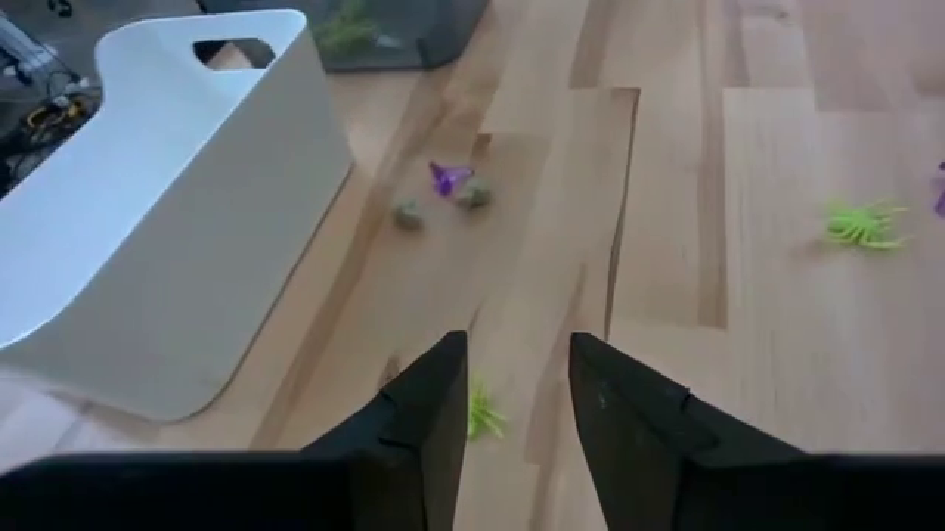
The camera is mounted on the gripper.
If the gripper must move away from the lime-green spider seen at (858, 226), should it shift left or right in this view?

Left.

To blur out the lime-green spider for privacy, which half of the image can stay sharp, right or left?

Left.

